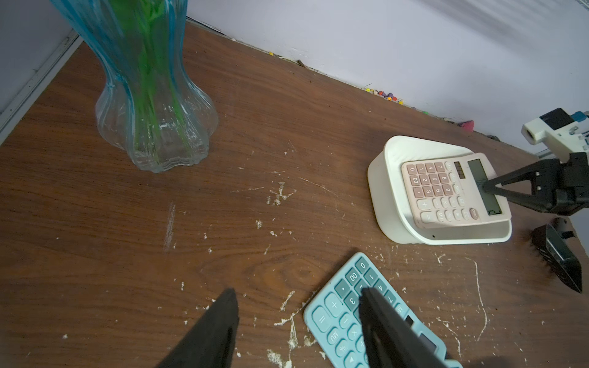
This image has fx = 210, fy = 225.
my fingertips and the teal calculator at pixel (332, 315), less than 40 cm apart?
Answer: Yes.
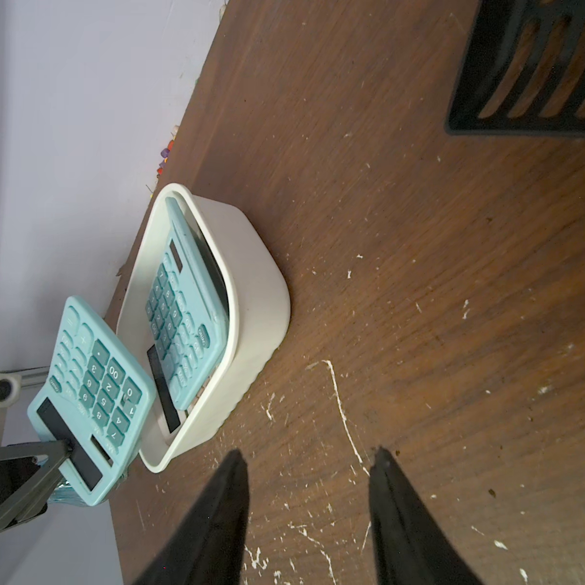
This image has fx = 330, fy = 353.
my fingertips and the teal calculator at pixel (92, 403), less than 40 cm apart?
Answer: Yes.
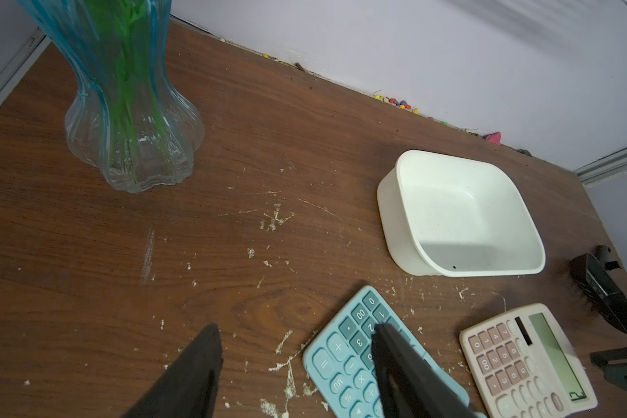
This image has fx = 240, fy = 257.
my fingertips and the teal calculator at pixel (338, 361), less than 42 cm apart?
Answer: Yes.
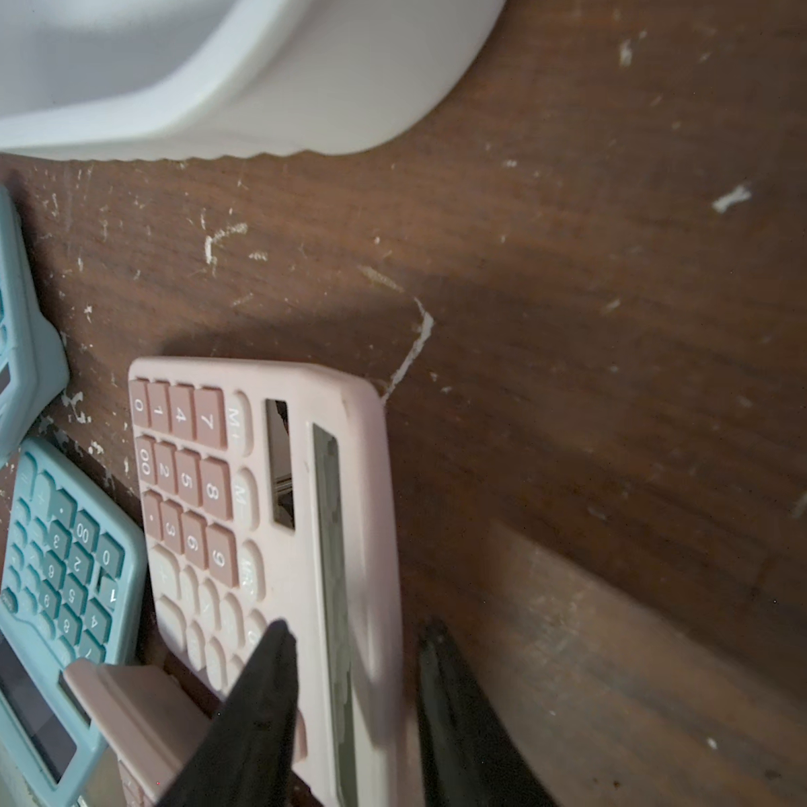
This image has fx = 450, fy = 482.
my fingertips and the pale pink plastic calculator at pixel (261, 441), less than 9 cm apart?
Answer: Yes.
